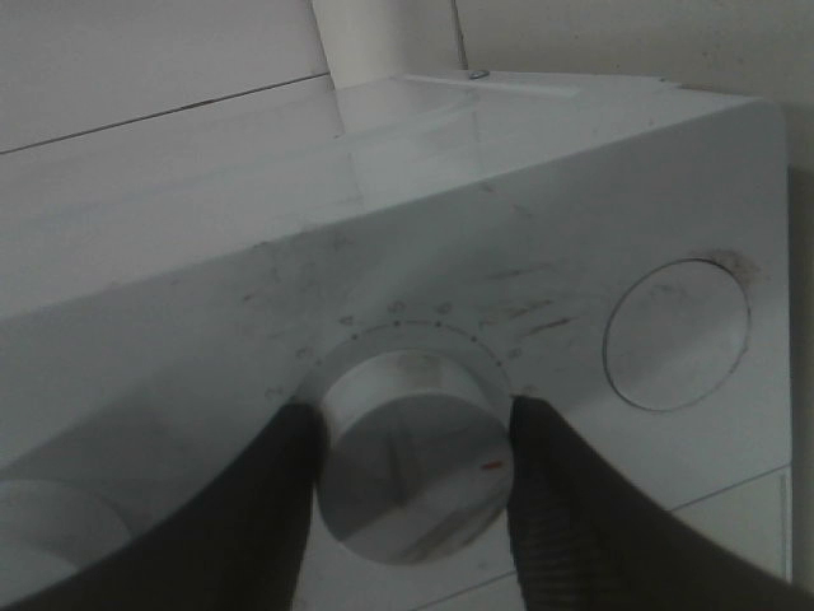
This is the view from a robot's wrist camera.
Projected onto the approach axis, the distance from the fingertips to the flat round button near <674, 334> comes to 2.6 cm.
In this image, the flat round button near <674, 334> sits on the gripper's right.
